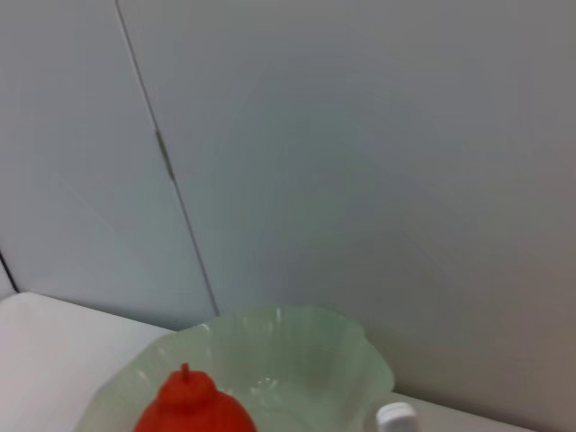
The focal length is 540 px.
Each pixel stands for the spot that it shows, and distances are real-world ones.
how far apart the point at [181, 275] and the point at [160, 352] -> about 12.2 cm
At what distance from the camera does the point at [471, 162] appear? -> about 31.0 cm
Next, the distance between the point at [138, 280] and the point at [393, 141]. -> about 35.2 cm
